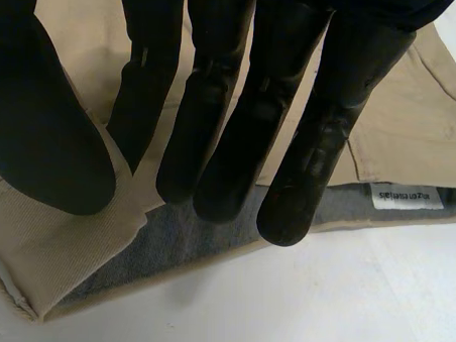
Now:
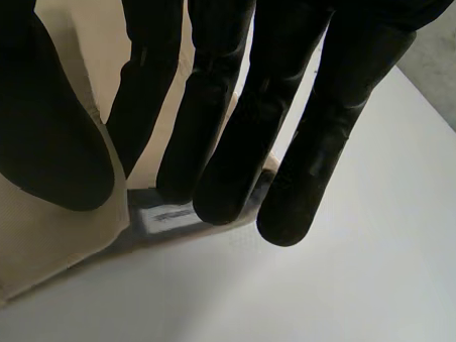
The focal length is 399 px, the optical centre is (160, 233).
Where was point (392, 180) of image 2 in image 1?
out of view
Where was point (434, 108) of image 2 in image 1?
out of view
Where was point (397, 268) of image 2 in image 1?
out of view
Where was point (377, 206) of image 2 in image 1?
out of view
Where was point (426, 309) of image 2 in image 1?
out of view
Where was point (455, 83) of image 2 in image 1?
out of view
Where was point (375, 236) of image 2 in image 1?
out of view
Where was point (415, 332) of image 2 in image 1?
out of view
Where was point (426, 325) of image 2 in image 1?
out of view
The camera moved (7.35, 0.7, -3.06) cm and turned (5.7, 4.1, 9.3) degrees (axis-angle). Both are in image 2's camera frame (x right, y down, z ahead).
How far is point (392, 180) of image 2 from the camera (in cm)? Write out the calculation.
In image 1: out of view, so can't triangulate
Estimated depth ≈ 42.4 cm
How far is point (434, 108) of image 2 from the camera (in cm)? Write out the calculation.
In image 1: out of view, so can't triangulate
Estimated depth ≈ 59.3 cm
